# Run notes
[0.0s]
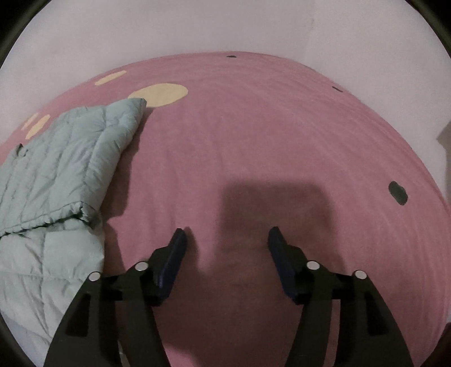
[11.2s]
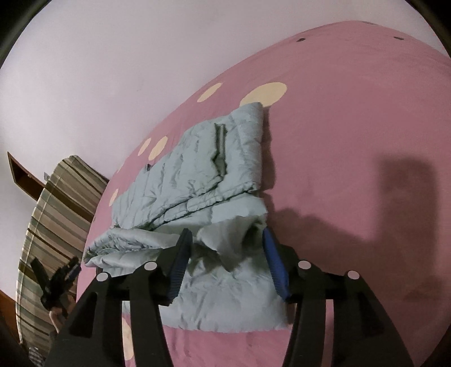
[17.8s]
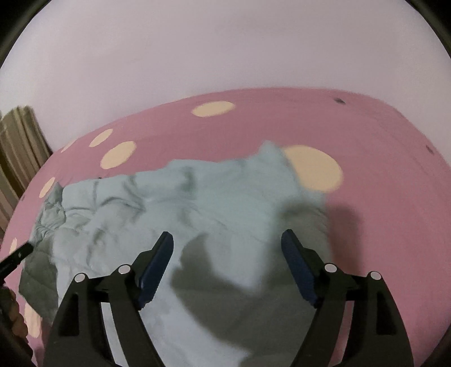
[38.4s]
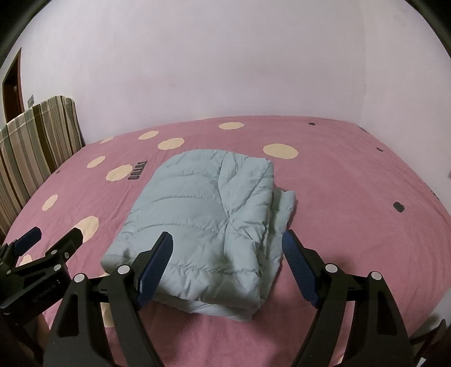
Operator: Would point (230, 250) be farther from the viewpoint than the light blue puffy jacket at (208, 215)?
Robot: No.
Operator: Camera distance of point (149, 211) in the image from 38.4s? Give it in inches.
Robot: 9.2 in.
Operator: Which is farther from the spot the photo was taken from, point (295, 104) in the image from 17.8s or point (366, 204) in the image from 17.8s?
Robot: Point (295, 104) in the image from 17.8s.
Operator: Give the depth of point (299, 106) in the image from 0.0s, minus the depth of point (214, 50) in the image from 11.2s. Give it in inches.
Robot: -10.8 in.
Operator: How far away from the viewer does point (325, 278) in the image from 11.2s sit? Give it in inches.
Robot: 2.5 in.
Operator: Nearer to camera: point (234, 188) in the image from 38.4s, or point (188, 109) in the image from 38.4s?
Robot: Point (234, 188) in the image from 38.4s.
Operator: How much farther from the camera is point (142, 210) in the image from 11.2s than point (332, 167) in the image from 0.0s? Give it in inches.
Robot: 4.9 in.
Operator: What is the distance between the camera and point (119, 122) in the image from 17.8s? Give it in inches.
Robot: 20.1 in.
